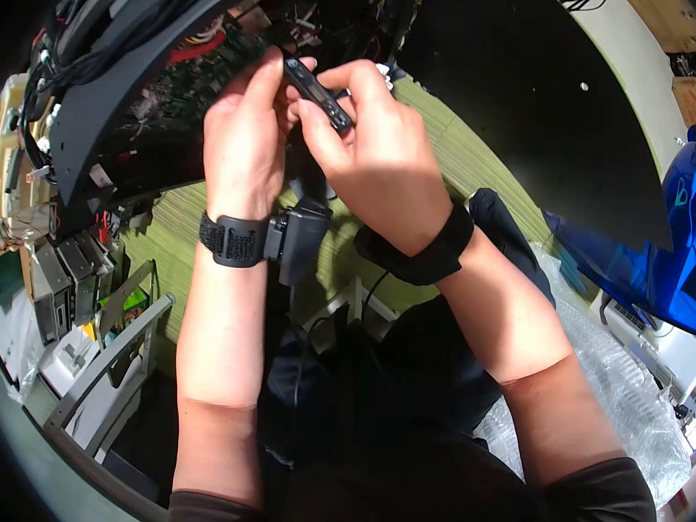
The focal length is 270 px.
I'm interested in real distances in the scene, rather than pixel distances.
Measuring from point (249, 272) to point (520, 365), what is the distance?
24.5cm

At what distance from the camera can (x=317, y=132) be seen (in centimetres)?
15.6

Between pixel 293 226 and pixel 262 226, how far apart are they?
2.2cm

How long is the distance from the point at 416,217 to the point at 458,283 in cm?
5.7

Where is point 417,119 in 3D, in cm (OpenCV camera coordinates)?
(3.9, -8.3, 13.7)

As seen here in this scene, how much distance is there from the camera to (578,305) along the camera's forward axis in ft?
1.523

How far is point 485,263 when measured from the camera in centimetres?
16.8

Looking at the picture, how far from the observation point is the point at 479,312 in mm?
182

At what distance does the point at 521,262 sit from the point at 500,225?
0.081 m

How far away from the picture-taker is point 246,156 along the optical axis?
145 mm

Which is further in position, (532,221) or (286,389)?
(532,221)

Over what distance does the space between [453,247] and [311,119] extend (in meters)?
0.124

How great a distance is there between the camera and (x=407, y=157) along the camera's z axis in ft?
0.450

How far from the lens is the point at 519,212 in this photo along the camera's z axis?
68.5cm

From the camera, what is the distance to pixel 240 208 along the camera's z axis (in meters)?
0.161

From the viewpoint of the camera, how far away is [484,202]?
39.9 cm

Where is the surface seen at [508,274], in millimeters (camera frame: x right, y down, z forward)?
(124, 10, 181)

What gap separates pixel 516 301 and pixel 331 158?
169mm

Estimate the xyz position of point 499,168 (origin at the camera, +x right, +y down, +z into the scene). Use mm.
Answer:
(432, -270, 651)
